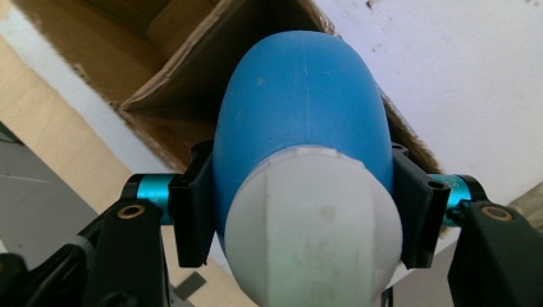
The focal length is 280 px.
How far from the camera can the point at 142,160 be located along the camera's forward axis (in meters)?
0.31

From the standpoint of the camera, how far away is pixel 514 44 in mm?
265

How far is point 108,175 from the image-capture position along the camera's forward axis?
333mm

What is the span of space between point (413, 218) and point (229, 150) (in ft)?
0.19

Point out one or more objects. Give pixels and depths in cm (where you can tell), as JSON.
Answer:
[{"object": "blue bottle", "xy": [301, 109], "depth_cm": 7.9}, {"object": "box", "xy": [167, 96]}]

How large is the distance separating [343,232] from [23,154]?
4.709 feet

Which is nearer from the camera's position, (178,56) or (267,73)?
(267,73)

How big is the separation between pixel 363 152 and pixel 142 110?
116 millimetres

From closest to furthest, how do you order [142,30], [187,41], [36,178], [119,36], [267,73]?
[267,73], [187,41], [119,36], [142,30], [36,178]

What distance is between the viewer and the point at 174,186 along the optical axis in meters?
0.08

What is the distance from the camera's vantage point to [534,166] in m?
0.29

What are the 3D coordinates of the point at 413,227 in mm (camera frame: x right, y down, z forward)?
(41, 21, 80)

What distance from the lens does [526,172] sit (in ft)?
0.95

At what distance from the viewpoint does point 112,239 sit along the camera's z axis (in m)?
0.06

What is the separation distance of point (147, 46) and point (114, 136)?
0.377 feet

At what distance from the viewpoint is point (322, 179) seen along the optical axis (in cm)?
6.0

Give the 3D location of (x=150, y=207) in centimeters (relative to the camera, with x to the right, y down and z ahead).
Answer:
(-3.1, 1.4, 7.1)

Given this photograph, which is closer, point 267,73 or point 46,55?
point 267,73
